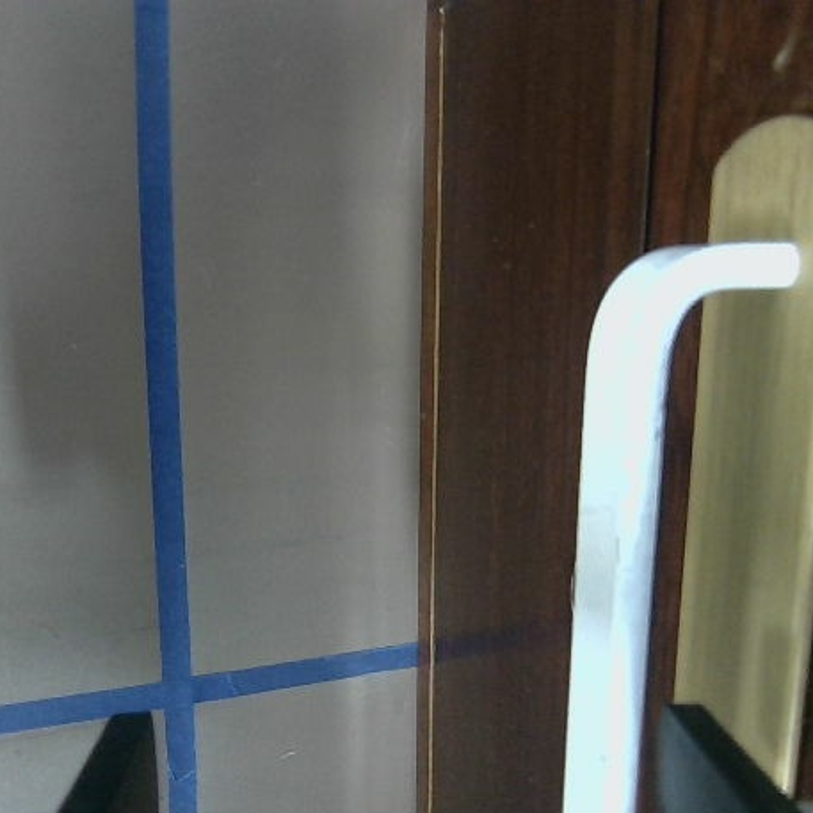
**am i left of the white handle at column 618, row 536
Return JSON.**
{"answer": true}

